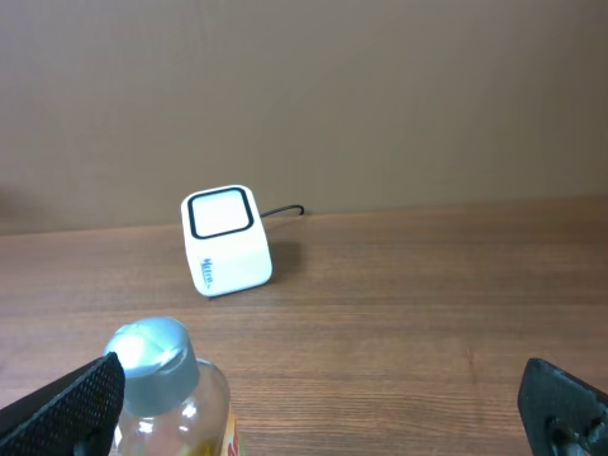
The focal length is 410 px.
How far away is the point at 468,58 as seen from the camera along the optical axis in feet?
1.687

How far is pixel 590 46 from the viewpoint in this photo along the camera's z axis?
1.595 feet

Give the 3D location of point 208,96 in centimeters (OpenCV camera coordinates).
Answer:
(-13.5, -18.6, 58.8)

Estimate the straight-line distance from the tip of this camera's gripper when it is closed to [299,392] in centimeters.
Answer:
25.5

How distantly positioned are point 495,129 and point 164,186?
1.653 feet

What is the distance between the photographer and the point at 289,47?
54.0 centimetres

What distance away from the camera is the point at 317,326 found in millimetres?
401

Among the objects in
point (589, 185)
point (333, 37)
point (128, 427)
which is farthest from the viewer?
point (589, 185)

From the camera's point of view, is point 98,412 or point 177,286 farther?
point 177,286

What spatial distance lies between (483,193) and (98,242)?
59.8cm

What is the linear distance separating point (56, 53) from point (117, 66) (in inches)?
3.50

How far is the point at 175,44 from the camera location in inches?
22.08

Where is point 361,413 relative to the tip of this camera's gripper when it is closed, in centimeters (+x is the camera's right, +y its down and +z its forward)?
(3.9, 10.3, 20.8)

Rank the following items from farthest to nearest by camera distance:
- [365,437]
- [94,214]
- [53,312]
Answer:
1. [94,214]
2. [53,312]
3. [365,437]

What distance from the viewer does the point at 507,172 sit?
0.576m

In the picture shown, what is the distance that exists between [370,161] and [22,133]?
544 mm

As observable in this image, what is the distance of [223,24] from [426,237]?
0.384 m

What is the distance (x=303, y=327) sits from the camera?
1.320ft

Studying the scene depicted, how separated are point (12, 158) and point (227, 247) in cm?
46.7

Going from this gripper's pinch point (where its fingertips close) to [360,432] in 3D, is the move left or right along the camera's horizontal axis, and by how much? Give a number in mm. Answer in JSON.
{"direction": "right", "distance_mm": 36}

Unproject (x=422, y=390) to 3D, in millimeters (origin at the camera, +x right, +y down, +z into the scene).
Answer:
(92, 126, 314)

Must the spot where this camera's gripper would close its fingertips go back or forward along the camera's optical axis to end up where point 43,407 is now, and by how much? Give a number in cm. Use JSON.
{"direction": "back", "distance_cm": 2.4}

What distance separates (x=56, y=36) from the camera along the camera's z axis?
22.78 inches

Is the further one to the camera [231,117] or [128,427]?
[231,117]

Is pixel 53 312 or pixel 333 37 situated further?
pixel 333 37

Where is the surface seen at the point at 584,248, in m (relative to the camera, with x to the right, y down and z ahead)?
(0.324, 0.024, 0.457)

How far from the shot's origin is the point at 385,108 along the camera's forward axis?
0.559m
